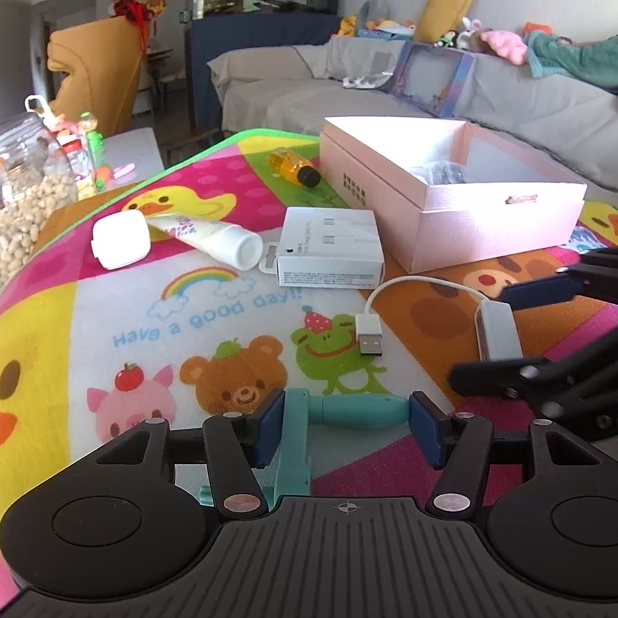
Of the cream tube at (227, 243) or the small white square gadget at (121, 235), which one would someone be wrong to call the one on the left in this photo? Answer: the cream tube
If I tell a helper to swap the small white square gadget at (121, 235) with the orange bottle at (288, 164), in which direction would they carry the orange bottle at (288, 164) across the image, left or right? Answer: left
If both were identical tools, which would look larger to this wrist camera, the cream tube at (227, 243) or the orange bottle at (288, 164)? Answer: the cream tube
